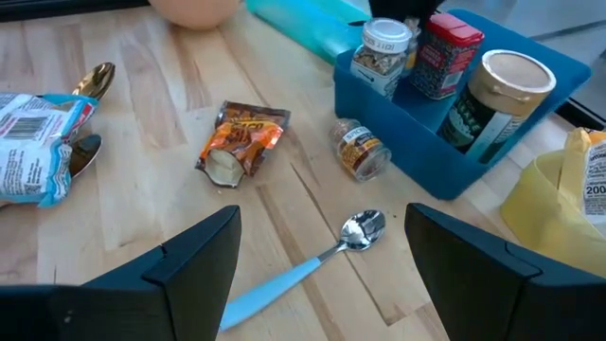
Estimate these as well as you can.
Which way is the brown snack packet at (249, 124), left or right of the gripper jaws?
(A) left
(B) right
A

Let me know the depth of the small jar at (363, 152).
(A) 282 millimetres
(B) 177 millimetres
A

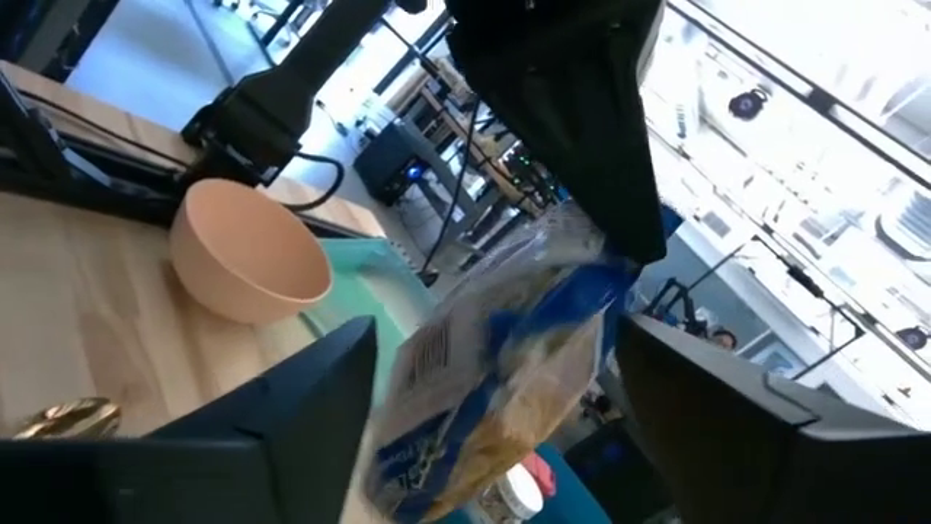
Which way is the bowl at (250, 262), left or right of the gripper jaws?
(A) right
(B) left
B

Let me know the depth of the bowl at (250, 262).
(A) 764 millimetres
(B) 306 millimetres
(C) 483 millimetres
C

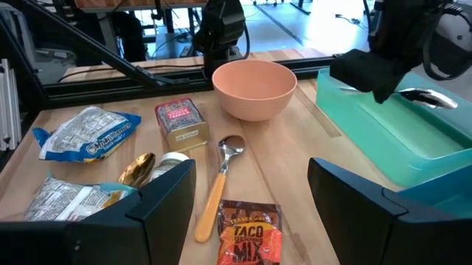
Which way is the silver spoon at (231, 143), left or right of the gripper jaws?
(A) left
(B) right
A

Let me know the depth of the red taco-mix packet.
(A) 291 millimetres
(B) 180 millimetres
A

